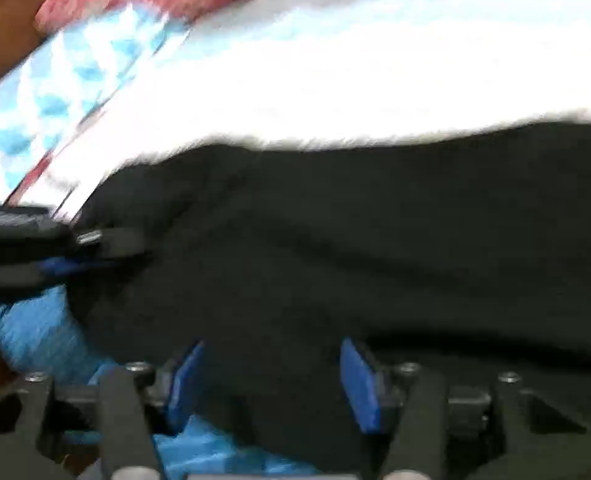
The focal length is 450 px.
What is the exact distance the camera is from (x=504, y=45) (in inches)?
12.36

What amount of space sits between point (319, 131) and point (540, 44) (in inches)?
7.55

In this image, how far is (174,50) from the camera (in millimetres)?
695

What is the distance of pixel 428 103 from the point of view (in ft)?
0.99

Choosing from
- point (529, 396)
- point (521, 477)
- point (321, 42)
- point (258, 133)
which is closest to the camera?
point (521, 477)

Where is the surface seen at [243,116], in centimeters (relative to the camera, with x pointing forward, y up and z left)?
(39.8, 11.2, 4.6)

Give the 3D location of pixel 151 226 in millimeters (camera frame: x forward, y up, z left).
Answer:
(272, 8, 89)

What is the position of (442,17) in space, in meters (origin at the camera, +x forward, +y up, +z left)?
(0.382, 0.211, -0.143)

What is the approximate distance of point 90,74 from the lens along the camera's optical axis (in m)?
0.69

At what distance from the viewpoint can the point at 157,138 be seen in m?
0.46

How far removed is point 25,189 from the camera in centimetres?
57.4

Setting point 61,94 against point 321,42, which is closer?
point 321,42

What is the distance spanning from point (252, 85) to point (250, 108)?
55mm

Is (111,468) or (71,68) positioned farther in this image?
(71,68)

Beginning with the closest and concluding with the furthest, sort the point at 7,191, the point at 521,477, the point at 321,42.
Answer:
the point at 521,477 → the point at 321,42 → the point at 7,191

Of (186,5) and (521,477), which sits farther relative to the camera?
(186,5)

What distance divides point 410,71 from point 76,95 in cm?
56.7

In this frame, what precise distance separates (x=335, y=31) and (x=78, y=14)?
670 millimetres

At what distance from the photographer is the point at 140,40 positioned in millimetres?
736

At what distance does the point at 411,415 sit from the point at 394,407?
0.01m

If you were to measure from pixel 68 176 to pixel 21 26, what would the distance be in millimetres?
632

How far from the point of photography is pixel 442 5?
1.307 feet

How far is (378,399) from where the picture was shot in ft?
0.30
